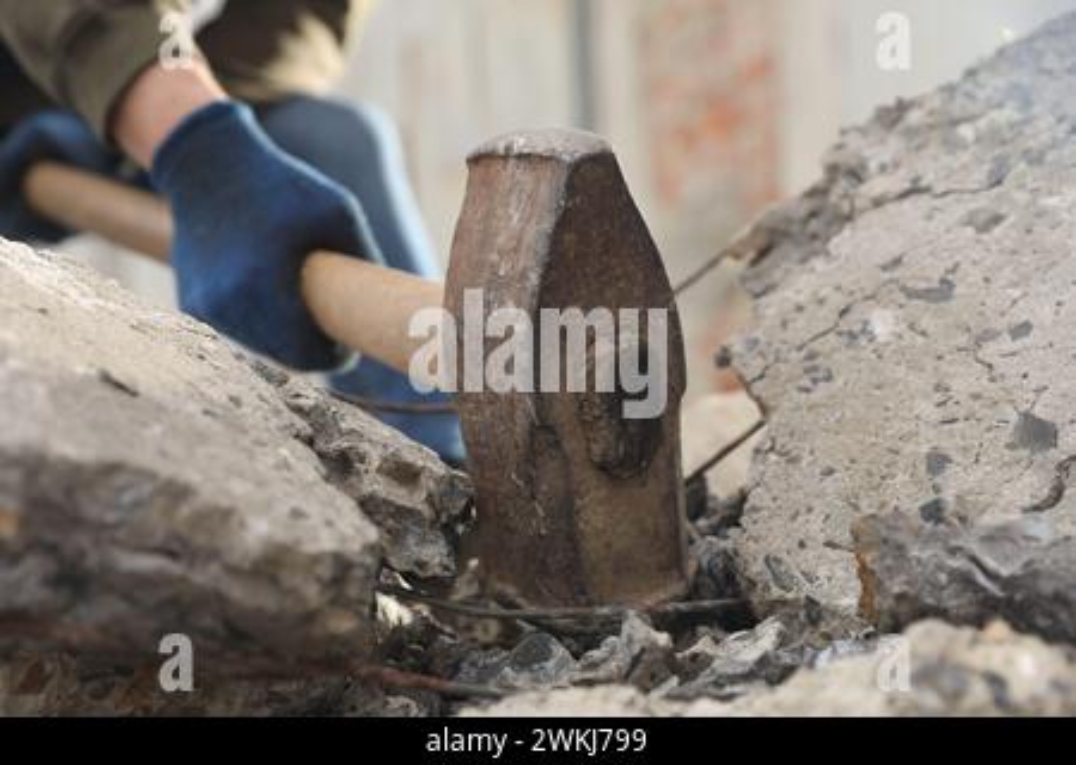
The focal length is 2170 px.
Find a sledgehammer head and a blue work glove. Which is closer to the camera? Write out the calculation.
Sledgehammer head: at (570, 438), depth ≈ 75.7 cm
Blue work glove: at (252, 233), depth ≈ 93.7 cm
Compare the depths: 75.7 < 93.7
Closer to the camera: sledgehammer head
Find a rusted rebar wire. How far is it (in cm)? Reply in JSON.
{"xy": [560, 610], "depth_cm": 76.2}
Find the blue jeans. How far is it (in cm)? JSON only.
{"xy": [393, 225], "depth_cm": 115.2}
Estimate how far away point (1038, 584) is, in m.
0.671
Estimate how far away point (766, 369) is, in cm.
86.6
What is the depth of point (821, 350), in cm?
85.6
